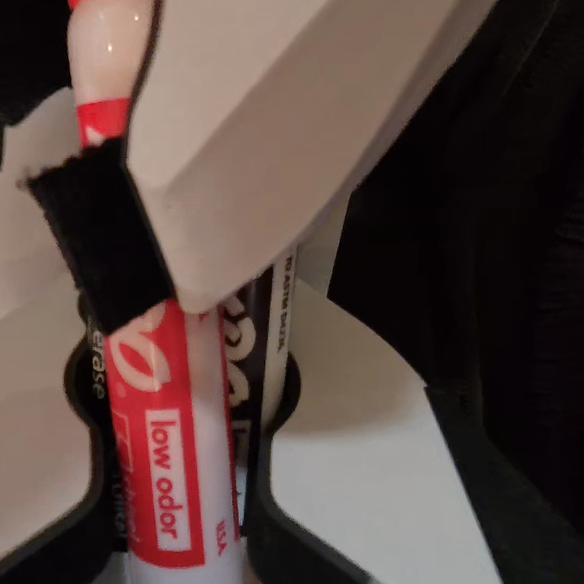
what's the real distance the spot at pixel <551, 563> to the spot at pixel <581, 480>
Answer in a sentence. The Euclidean distance from the spot at pixel <551, 563> to the spot at pixel <581, 480> measures 0.168 meters.
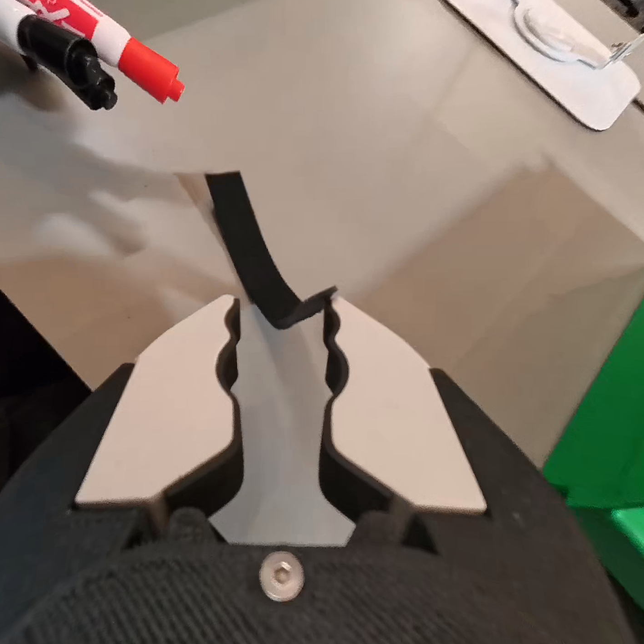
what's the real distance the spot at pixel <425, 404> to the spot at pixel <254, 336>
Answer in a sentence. The Euclidean distance from the spot at pixel <425, 404> to the spot at pixel <254, 336> measures 0.115 meters.
